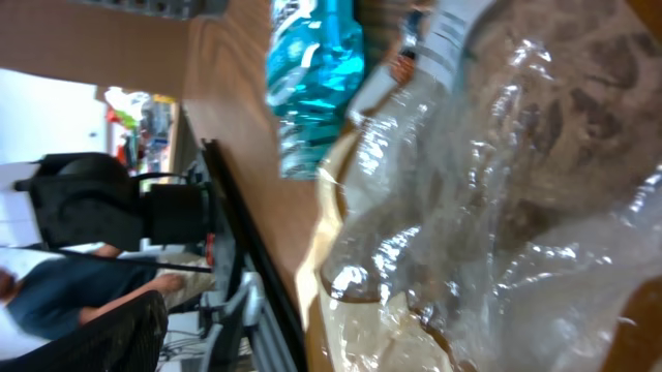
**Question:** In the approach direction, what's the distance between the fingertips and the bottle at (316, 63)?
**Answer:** 4.1 inches.

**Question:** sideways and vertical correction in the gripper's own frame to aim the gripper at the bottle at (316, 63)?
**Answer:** Left: 0.3 inches, up: 2.2 inches.

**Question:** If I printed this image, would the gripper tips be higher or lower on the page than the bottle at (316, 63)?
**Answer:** Lower.

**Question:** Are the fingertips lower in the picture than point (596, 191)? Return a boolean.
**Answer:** True.

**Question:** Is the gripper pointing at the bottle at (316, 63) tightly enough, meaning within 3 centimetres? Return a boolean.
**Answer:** False

